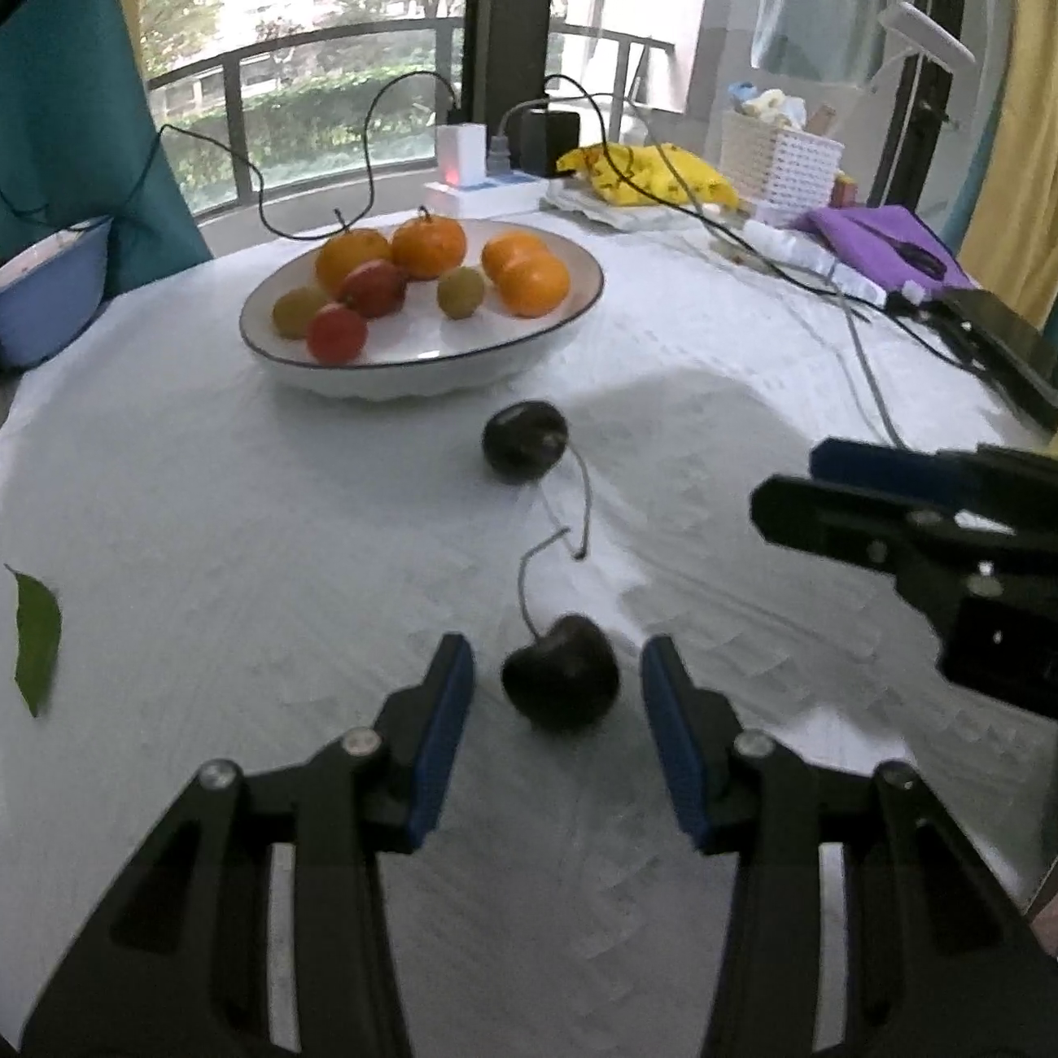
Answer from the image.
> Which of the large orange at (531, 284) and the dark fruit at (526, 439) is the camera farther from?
The large orange is further away.
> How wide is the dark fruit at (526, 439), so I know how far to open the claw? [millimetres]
Around 29 millimetres across.
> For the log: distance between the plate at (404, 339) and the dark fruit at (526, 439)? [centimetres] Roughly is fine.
Around 10 centimetres, point to point.
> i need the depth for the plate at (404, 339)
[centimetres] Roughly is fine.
21 centimetres from the camera.
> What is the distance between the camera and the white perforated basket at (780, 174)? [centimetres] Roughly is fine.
Around 35 centimetres.
